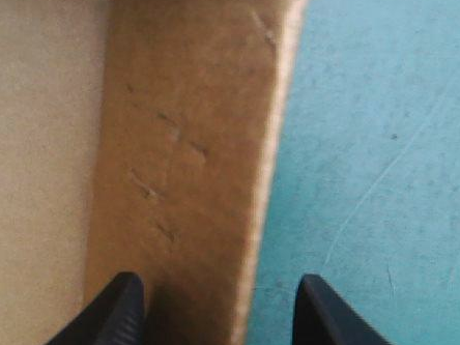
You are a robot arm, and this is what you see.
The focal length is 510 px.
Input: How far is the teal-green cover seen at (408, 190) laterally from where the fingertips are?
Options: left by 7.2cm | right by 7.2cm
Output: right by 7.2cm
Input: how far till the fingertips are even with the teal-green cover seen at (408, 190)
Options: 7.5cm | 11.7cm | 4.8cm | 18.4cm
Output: 7.5cm
